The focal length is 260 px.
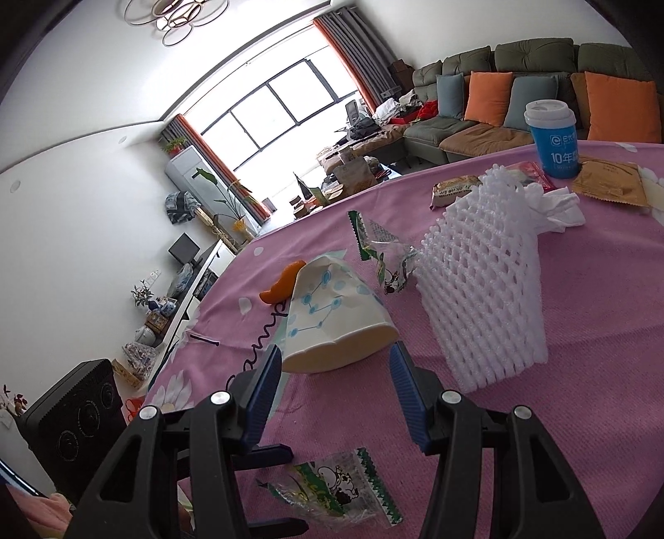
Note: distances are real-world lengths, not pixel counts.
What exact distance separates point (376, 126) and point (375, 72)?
42.12 inches

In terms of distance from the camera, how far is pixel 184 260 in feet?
7.702

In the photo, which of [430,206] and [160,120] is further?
[160,120]

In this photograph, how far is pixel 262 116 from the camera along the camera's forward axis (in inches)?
146.51

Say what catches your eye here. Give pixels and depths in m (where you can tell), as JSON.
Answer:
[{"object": "brown packet", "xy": [610, 182]}, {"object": "blue lidded cup", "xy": [552, 141]}, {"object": "white foam net", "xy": [485, 298]}, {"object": "snack packet", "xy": [451, 190], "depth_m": 0.218}]

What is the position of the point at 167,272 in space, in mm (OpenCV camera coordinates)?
(-1661, -144, 2149)

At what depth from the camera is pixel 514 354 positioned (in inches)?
3.36

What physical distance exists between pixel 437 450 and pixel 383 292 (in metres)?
0.137

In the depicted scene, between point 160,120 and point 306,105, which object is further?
point 306,105

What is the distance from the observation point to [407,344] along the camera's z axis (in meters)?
0.147

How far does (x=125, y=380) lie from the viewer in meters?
1.243

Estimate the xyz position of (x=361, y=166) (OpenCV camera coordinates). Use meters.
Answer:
(0.114, -0.512, 0.991)

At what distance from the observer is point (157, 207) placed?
2.325m

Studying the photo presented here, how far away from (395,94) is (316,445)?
3.425 m

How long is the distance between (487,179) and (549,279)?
7.2 centimetres

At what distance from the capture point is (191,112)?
268.2cm

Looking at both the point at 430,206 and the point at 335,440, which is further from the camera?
the point at 430,206

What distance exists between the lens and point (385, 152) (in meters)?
1.961
